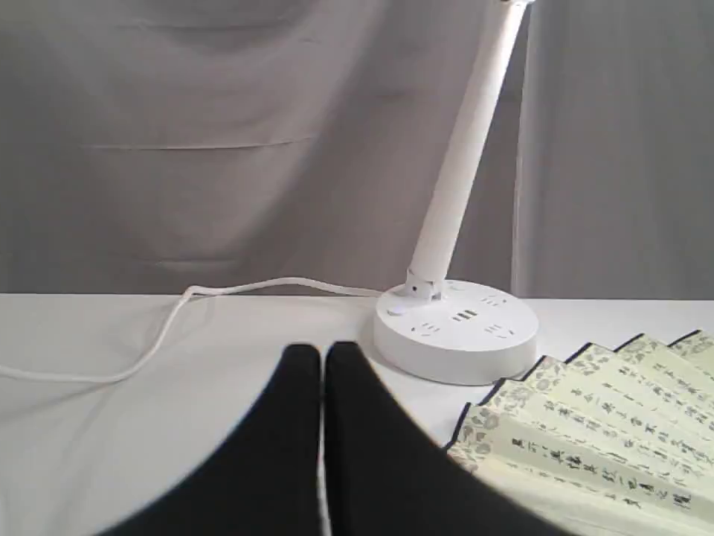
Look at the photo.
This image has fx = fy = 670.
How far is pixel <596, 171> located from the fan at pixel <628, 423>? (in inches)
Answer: Approximately 38.6 in
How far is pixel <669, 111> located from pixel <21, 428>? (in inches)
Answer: Approximately 51.0 in
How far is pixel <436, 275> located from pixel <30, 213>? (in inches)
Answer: Approximately 45.1 in
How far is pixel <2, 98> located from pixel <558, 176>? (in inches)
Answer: Approximately 46.1 in
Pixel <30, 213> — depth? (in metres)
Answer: Approximately 1.437 m
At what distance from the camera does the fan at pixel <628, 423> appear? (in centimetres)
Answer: Approximately 51.9 cm
